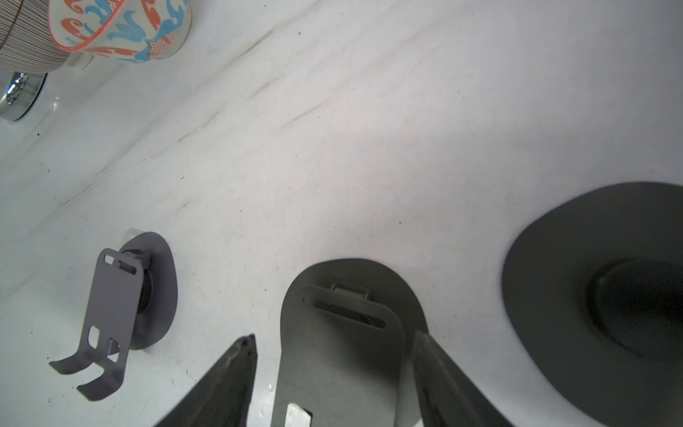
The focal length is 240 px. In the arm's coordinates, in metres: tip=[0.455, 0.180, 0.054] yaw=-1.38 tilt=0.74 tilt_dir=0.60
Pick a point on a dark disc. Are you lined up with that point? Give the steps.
Dark disc: at (546, 266)
Where the gripper would land, going straight down: (346, 336)
Gap right in the picture ≈ 0.086 m
Gap up in the picture ≈ 0.030 m
Picture right, in the arm's axes = (cos(yaw), sin(yaw)) = (cos(-1.38), sin(-1.38)) = (0.190, -0.982)
Picture up, in the arm's axes = (-sin(yaw), cos(yaw)) = (0.982, 0.190)
Move = gap right × picture right + gap up × picture up = 0.086 × (0.190, -0.982) + 0.030 × (0.982, 0.190) = (0.046, -0.079) m
New position = tip + move = (0.455, 0.180) + (0.046, -0.079) = (0.501, 0.101) m
Distance to move = √(0.046² + (-0.079)²) = 0.091 m
Lined up (within 0.02 m)? 0.091 ≥ 0.02, so no
